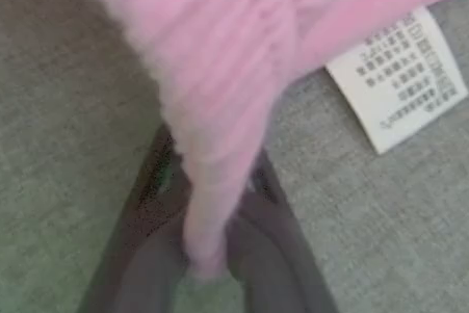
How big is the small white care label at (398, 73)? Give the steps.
True span ≈ 2.2 cm
Edges: (374, 33), (428, 122)
Span in the image = √((428 − 374)² + (122 − 33)²) = 104 px
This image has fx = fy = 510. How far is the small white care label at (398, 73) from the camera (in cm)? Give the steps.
Distance = focal length × true span ÷ span in the image = 510 × 2.2 ÷ 104 = 10.8 cm
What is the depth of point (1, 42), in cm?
10.3
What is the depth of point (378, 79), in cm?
10.8
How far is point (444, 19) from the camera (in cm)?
11.7
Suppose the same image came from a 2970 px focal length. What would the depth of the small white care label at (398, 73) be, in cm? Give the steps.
Distance = focal length × true span ÷ span in the image = 2970 × 2.2 ÷ 104 = 62.8 cm
